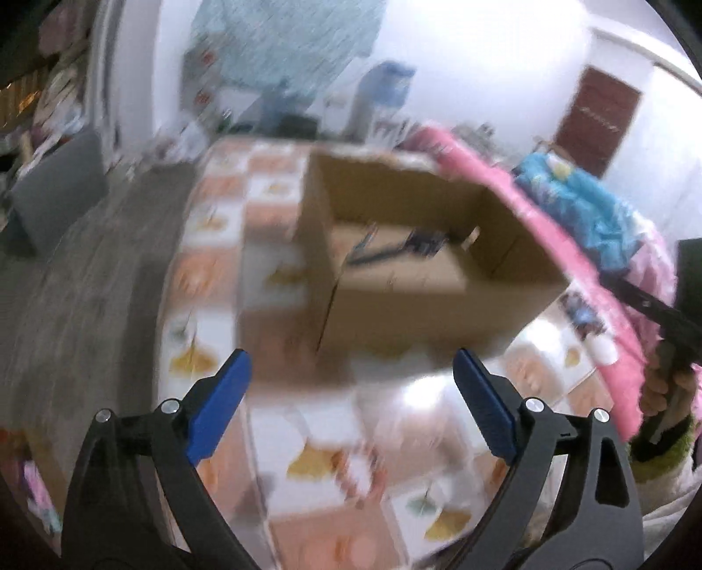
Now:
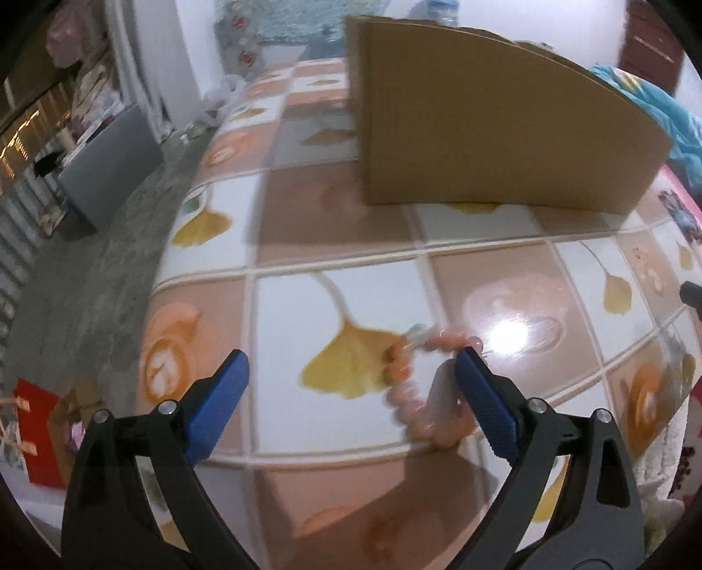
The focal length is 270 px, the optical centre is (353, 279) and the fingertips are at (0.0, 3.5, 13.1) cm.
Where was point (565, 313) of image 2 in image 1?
[442, 430]
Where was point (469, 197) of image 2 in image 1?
[388, 348]
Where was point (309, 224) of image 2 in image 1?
[278, 370]
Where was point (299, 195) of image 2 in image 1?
[267, 342]
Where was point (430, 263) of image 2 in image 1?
[359, 401]
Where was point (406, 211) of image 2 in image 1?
[344, 361]
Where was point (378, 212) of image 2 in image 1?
[323, 362]
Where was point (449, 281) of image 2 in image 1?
[369, 414]
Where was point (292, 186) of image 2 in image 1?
[261, 333]
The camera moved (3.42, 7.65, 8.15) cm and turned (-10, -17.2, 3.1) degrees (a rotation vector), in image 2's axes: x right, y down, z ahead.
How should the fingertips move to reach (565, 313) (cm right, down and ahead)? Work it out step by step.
In image 1: (442, 430)
Lens distortion: too large to triangulate
Estimated depth ~ 12.4 cm
Right of the camera ~ 12.7 cm
Down from the camera ~ 2.0 cm
From the fingertips = (right, down, depth) - fingertips = (12.7, 2.0, 12.4) - (0.0, 3.5, 13.1) = (12.7, -1.5, -0.7) cm
Between the fingers? no
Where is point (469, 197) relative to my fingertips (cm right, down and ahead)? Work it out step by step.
In image 1: (388, 348)
Lens distortion: too large to triangulate
Estimated depth ~ 16.5 cm
Right of the camera ~ 7.9 cm
Down from the camera ~ -5.5 cm
From the fingertips = (right, down, depth) - fingertips = (7.9, -5.5, 16.5) - (0.0, 3.5, 13.1) = (7.9, -9.0, 3.4) cm
Between the fingers? no
